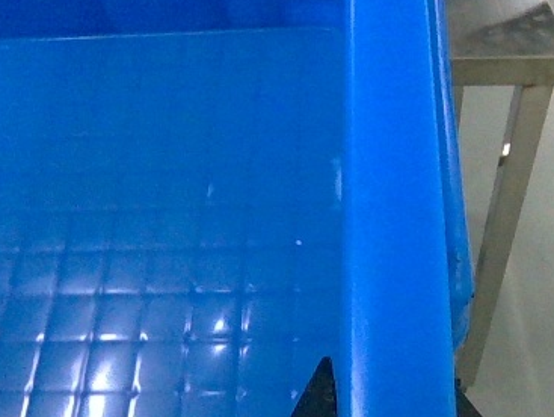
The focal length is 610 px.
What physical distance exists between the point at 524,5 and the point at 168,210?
2.141 ft

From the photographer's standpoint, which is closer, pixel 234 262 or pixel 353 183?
pixel 353 183

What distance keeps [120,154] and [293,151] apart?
87 mm

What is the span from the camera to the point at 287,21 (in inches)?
12.80

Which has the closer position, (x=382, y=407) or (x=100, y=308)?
(x=382, y=407)

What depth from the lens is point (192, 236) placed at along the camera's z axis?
27.9 centimetres

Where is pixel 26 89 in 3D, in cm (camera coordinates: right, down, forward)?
(-13.2, -6.3, 33.2)

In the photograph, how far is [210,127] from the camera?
0.307 m

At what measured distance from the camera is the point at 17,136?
0.322 metres

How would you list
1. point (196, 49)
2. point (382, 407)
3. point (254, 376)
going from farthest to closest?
point (196, 49) > point (254, 376) > point (382, 407)

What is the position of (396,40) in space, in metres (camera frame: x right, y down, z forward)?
(0.022, -0.031, 0.110)

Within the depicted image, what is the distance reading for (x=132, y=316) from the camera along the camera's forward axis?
0.263 metres

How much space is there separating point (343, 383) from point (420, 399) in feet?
0.035

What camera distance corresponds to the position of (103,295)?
271mm

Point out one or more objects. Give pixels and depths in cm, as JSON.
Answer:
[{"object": "stainless steel counter", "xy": [506, 26], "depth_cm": 72.8}]

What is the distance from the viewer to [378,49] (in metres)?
0.109

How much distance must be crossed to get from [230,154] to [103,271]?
0.080m

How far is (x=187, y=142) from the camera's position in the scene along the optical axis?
30.5 centimetres
